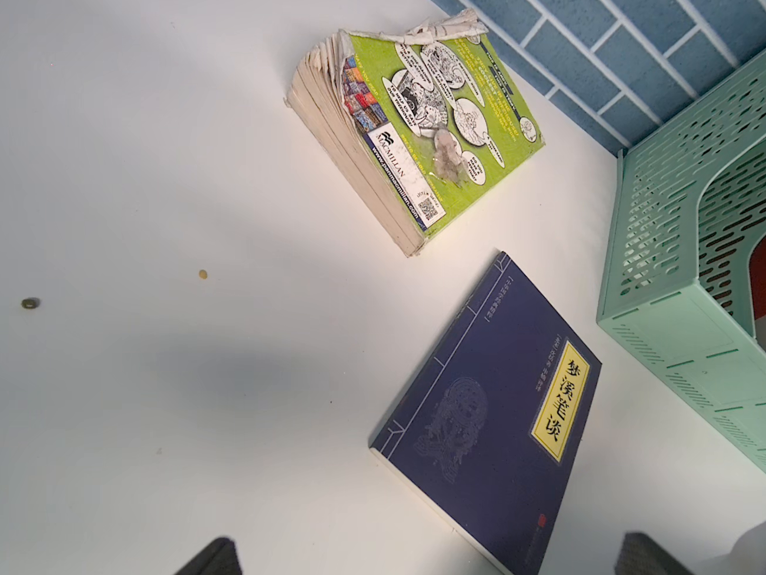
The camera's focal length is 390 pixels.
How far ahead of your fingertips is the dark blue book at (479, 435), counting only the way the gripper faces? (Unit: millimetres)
136 mm
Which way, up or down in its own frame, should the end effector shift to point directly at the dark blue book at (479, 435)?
down
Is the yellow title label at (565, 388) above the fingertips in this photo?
yes
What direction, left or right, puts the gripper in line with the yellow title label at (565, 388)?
right
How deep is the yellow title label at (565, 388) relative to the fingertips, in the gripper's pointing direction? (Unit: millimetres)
192 mm
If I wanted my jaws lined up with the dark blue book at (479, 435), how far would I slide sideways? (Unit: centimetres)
3.3 cm to the right
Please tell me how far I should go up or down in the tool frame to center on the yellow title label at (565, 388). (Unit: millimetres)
101 mm down
